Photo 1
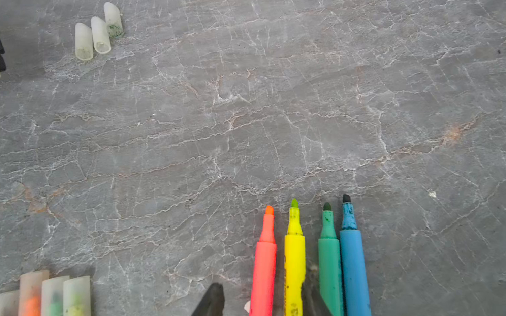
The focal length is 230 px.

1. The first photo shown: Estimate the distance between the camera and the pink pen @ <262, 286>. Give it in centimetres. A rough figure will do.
15
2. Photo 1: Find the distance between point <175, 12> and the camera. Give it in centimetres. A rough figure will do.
27
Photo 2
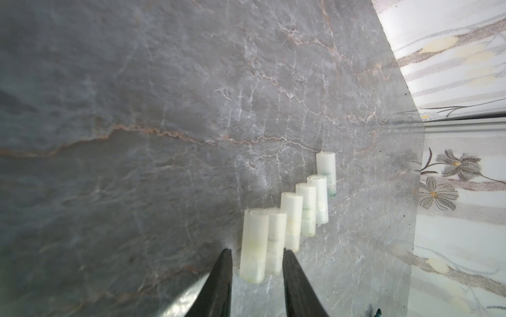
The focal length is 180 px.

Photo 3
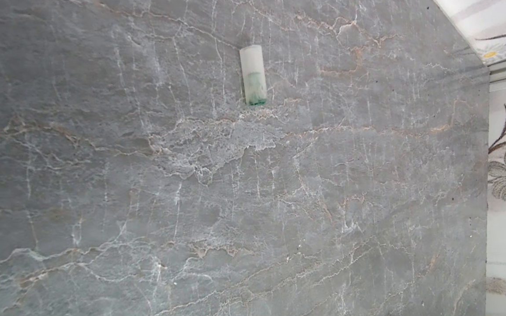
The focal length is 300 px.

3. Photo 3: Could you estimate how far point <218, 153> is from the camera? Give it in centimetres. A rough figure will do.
19
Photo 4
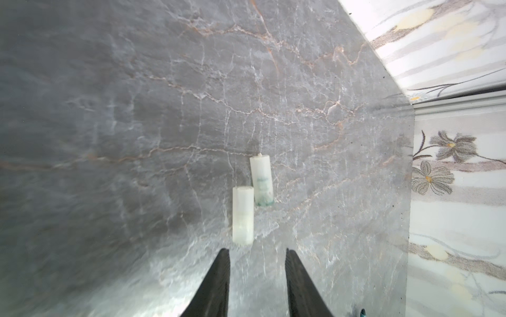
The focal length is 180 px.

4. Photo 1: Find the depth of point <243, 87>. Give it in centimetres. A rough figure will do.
23
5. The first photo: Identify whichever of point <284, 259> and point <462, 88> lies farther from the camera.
point <462, 88>
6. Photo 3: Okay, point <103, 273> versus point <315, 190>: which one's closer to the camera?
point <103, 273>
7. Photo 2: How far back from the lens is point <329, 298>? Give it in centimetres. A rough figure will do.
19
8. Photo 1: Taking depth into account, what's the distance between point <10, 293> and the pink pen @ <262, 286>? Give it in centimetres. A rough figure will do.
18
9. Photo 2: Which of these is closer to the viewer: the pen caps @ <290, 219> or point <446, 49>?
pen caps @ <290, 219>
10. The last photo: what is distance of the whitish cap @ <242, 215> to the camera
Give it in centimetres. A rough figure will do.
12
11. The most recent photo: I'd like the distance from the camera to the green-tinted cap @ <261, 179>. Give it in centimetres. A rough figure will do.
13
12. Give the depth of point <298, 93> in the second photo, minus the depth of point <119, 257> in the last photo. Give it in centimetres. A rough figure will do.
5
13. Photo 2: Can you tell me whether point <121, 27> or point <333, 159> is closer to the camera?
point <121, 27>
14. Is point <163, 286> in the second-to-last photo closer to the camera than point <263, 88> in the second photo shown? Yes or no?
no
